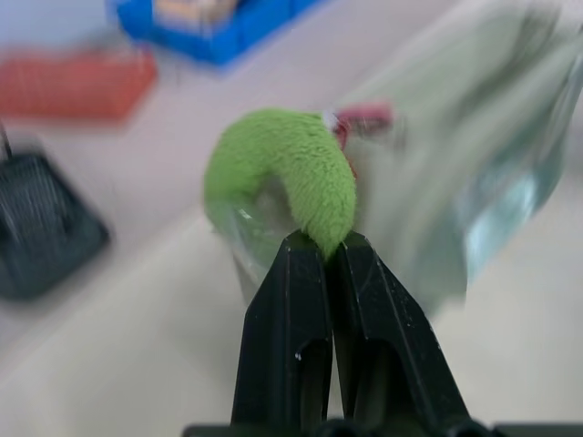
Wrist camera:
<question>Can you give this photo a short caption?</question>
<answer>Gripper at a fuzzy green item beside clear plastic</answer>
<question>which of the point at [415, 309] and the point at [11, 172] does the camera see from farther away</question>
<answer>The point at [11, 172].</answer>
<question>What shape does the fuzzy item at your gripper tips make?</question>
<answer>A curved arch</answer>
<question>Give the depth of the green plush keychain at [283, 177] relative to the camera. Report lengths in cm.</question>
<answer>9.4 cm.</answer>
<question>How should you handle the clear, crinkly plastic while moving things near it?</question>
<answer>Move slowly and keep the thin plastic from snagging on your fingers.</answer>
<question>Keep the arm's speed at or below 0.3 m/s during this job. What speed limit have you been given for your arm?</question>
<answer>0.3 m/s</answer>
